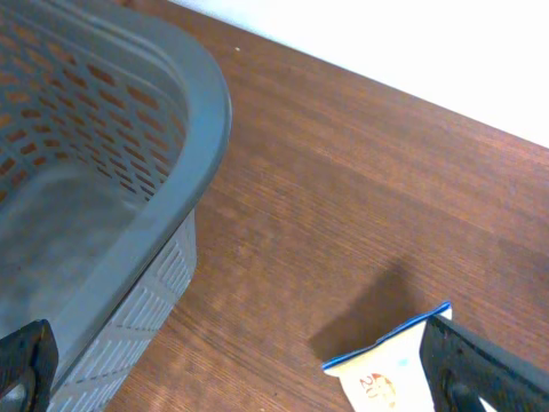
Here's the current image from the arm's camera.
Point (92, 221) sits 40.9cm from the camera.
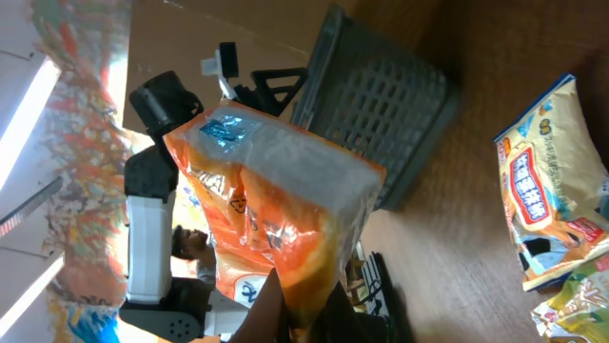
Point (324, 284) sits 7.7cm from the camera.
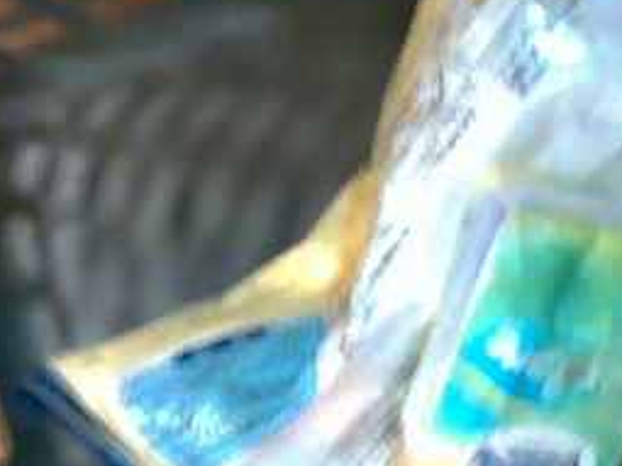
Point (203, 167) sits 27.8cm from the camera.
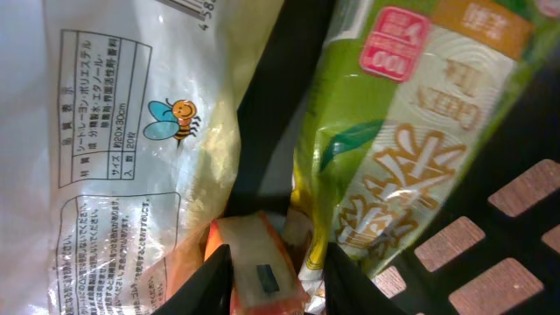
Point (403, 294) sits 11.4cm from the camera.
